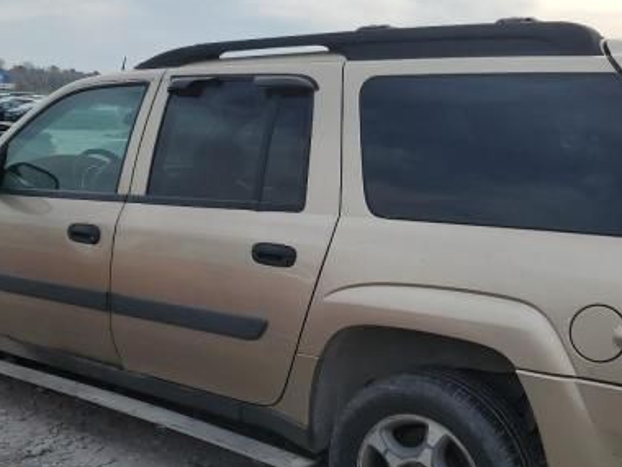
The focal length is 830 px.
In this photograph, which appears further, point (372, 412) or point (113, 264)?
point (113, 264)

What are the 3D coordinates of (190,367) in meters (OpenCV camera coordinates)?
(-0.49, 0.55, 3.38)

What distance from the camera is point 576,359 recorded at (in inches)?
94.8

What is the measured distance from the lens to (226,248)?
318 cm

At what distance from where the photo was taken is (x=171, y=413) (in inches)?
136

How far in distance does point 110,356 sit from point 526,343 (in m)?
1.99

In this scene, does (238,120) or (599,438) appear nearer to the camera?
(599,438)

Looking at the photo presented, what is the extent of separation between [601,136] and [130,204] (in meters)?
1.98

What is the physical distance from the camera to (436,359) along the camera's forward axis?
9.21 ft

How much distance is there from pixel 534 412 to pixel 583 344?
0.28 meters

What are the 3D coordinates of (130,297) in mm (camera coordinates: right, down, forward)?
(-762, 270, 3518)

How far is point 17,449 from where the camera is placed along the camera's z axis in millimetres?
3826

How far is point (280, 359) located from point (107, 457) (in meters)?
1.20

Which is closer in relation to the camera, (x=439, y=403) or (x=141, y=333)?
(x=439, y=403)

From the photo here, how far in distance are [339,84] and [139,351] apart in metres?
1.43

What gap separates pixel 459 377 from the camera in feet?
8.95

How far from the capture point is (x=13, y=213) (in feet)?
13.3

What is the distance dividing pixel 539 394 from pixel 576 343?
202mm

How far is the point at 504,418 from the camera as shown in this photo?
2.61m

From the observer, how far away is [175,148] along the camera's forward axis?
355 cm

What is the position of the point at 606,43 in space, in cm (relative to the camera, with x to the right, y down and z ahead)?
(92, -59, 259)
